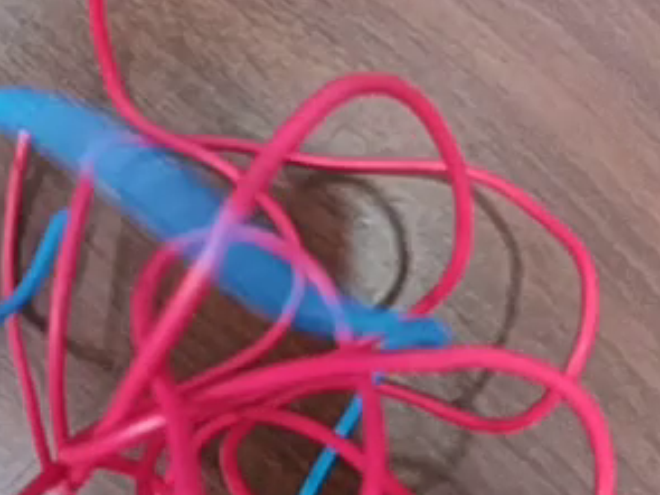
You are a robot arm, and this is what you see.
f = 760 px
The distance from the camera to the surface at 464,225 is 11.8 centimetres.
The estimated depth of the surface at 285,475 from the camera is 11.8 centimetres.
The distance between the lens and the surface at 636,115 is 12.7 centimetres.
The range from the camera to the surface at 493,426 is 11.9 centimetres.
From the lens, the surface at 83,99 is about 11.9 centimetres away.
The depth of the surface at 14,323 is 11.5 centimetres.
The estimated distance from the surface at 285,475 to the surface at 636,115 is 8.7 centimetres.
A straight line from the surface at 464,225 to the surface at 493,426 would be 3.3 centimetres long.
